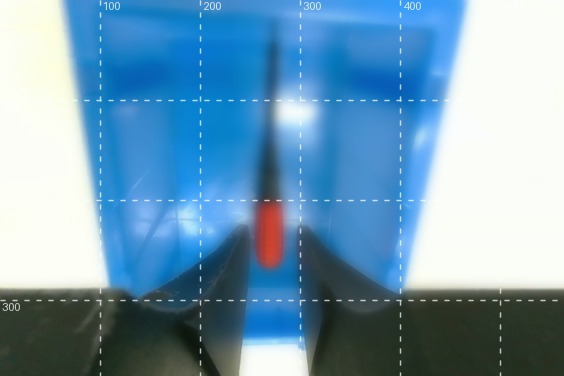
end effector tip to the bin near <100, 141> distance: 8.0 centimetres
